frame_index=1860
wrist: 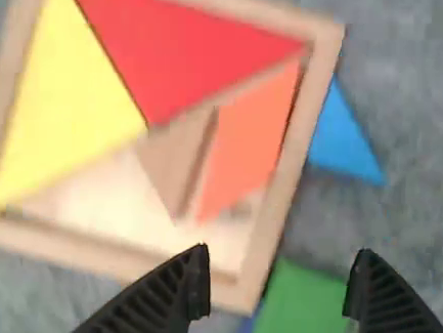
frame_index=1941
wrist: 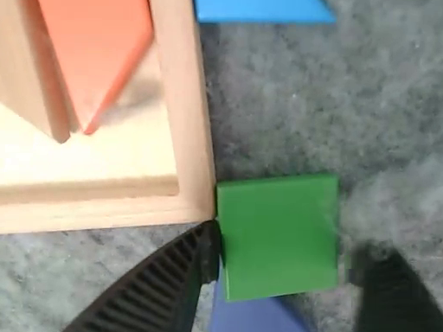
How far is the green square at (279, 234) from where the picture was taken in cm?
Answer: roughly 12 cm
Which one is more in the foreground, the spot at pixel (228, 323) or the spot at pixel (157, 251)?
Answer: the spot at pixel (157, 251)
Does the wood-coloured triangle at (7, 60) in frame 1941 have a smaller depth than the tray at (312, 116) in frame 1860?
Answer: yes
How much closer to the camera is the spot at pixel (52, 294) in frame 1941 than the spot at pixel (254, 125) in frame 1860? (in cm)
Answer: 5 cm
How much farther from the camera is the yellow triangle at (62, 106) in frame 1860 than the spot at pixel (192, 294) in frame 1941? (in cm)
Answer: 9 cm
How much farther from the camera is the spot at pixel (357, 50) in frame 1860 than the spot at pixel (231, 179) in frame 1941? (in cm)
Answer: 7 cm
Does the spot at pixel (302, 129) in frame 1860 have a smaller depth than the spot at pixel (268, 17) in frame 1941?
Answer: no
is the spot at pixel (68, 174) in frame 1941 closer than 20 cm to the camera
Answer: yes
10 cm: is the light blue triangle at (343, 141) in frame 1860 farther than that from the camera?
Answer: yes
